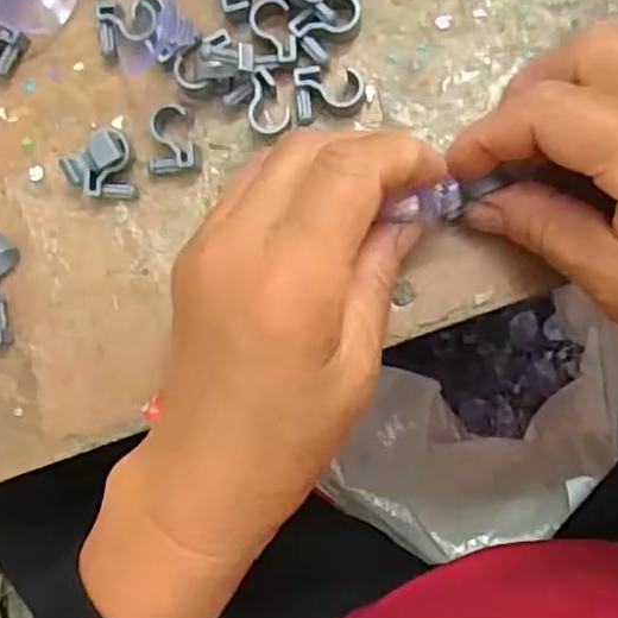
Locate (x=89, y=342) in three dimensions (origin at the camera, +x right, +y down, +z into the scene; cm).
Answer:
(-8.4, 1.3, 27.5)

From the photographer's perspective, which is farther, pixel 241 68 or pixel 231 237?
pixel 241 68

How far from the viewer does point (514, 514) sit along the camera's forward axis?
50.3 centimetres

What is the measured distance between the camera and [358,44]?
0.27 metres

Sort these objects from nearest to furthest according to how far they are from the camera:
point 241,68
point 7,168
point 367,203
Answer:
point 367,203
point 241,68
point 7,168

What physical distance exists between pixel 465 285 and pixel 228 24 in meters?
0.13

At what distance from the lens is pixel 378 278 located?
0.734 ft

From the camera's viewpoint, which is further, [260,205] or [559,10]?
[559,10]

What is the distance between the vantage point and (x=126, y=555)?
0.21 m

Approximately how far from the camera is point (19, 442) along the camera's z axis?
0.902ft

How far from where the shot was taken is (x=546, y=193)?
230 millimetres

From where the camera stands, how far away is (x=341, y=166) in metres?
0.20

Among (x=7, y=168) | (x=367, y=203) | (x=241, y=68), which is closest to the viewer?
(x=367, y=203)

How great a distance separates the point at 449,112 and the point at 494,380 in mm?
573

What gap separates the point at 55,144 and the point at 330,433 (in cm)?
16.2

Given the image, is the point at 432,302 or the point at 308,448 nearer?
the point at 308,448

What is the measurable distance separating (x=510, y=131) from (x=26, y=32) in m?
0.19

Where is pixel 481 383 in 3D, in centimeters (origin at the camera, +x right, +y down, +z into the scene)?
(18.9, 8.1, 80.1)

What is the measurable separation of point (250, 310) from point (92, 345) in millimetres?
108

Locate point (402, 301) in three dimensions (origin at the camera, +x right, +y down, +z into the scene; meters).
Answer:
(0.033, -0.003, 0.262)

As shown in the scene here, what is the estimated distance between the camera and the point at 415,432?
51.8 centimetres

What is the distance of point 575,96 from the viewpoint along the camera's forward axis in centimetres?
20.3

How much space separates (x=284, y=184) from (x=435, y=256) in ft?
0.27
